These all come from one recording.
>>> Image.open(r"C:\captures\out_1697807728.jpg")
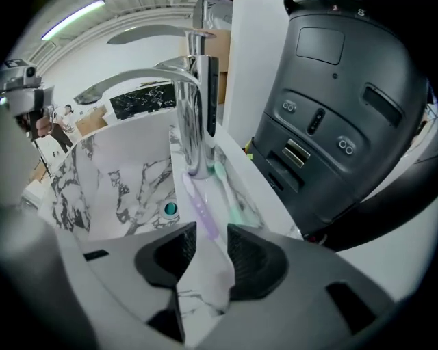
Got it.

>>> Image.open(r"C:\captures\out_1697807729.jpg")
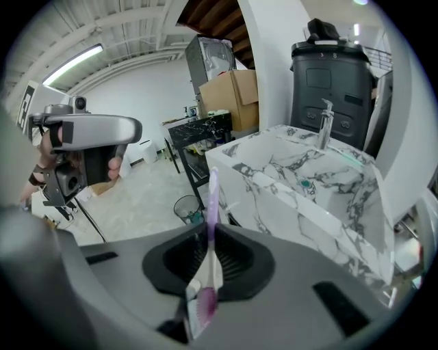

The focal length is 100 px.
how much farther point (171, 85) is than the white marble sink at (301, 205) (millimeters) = 2087
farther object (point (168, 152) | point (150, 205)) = point (168, 152)
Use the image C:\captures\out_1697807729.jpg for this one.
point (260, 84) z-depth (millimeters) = 588
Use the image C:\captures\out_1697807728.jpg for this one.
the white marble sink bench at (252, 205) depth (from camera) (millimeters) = 108
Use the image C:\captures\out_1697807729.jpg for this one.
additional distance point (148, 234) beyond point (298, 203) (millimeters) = 819
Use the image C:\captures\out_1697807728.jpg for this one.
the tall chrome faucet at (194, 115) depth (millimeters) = 94
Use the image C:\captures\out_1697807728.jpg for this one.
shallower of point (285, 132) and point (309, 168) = point (309, 168)
